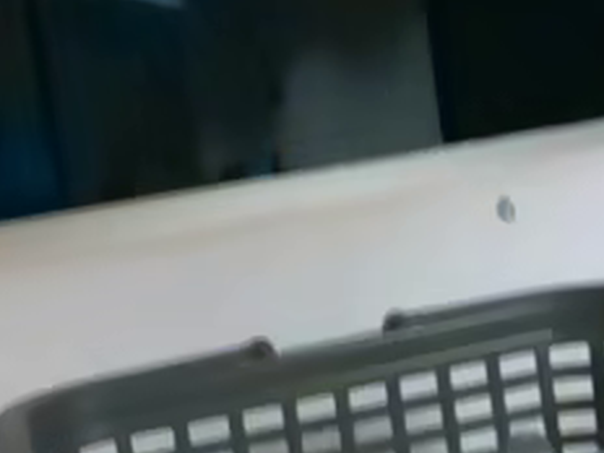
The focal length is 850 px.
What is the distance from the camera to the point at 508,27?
0.794 meters

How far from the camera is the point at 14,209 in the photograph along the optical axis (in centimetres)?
61.8

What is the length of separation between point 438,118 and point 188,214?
238mm

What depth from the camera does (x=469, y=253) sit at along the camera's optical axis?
2.443ft

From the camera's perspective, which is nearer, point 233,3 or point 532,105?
point 233,3

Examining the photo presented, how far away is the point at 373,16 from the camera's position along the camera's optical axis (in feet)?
2.440

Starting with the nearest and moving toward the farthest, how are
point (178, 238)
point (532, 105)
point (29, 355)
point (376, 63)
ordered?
point (29, 355) < point (178, 238) < point (376, 63) < point (532, 105)

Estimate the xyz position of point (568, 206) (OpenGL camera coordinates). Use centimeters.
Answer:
(22.1, 1.4, -78.2)

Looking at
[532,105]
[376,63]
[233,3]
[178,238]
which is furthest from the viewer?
[532,105]

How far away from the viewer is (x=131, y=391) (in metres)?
0.508

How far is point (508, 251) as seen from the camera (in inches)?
29.86

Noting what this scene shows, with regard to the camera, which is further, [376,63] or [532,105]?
[532,105]

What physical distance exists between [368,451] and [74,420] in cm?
19.6

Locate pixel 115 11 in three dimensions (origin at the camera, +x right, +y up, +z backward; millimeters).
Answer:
(-145, 166, -659)

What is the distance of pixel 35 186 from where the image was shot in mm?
625

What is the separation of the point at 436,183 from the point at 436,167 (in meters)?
0.014

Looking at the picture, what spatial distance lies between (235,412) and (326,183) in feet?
0.780

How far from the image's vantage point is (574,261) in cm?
78.1

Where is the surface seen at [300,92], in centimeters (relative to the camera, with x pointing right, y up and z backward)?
(-0.5, 10.7, -71.4)

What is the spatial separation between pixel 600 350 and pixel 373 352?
0.156 meters

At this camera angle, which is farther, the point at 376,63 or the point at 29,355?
the point at 376,63

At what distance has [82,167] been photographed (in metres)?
0.640

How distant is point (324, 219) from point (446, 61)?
181mm
